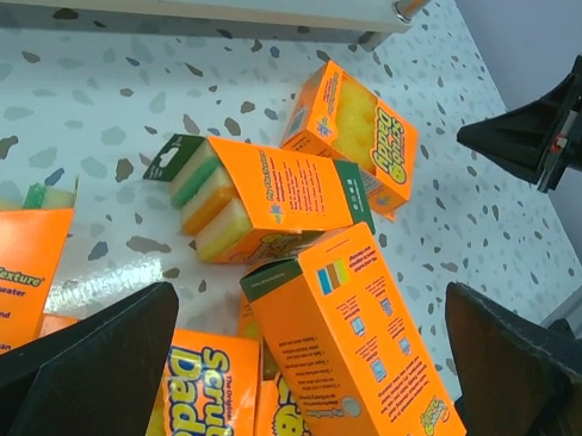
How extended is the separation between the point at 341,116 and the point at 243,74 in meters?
0.10

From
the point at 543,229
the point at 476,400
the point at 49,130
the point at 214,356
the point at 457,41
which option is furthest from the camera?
the point at 457,41

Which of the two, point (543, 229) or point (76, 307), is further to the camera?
point (543, 229)

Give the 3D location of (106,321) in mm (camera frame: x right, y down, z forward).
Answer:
(-42, 24, 110)

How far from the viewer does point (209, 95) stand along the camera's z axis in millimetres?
422

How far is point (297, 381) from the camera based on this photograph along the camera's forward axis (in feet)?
0.99

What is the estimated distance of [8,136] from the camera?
31.9cm

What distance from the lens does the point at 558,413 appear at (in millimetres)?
72

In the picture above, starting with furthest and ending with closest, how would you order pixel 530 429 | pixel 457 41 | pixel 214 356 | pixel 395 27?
pixel 457 41
pixel 395 27
pixel 214 356
pixel 530 429

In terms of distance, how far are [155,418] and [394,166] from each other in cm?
31.7

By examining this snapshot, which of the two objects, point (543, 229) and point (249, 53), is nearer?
point (249, 53)

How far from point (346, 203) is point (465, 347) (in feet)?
0.82

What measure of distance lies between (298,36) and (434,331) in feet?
1.17

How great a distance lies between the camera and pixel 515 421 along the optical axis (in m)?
0.09

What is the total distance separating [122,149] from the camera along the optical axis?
0.36 metres

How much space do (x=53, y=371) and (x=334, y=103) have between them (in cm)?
39.8

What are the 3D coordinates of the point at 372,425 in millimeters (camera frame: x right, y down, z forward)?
(47, 120, 264)

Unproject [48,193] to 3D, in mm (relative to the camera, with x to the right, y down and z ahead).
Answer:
(-123, -13, 248)

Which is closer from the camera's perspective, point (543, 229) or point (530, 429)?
point (530, 429)

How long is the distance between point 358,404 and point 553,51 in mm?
718

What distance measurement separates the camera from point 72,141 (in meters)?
0.34

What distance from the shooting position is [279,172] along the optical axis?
1.111 feet

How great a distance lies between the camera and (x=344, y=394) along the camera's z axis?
0.27 m
